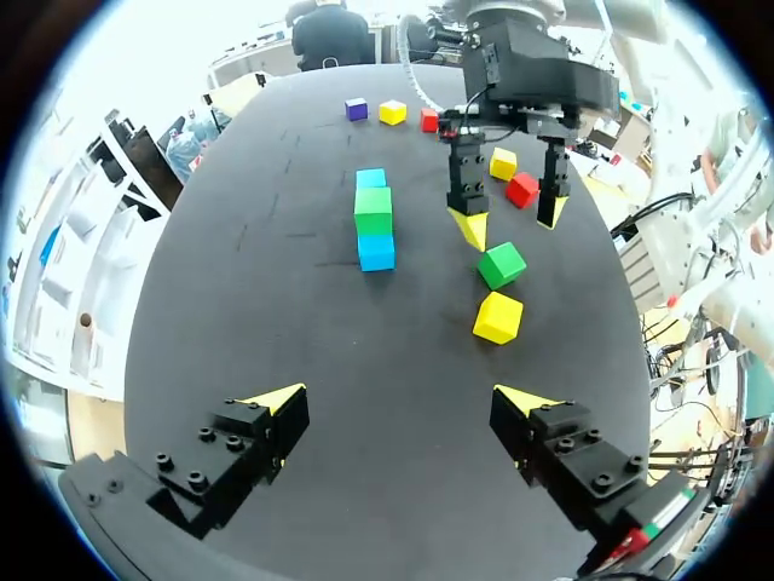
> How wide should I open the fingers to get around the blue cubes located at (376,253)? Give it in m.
Roughly 0.031 m
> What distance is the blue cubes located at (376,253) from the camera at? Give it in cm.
Roughly 21.3 cm
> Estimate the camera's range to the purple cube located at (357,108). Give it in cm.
Roughly 32.4 cm
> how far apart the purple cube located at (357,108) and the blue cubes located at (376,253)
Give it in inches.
Roughly 11.5 in
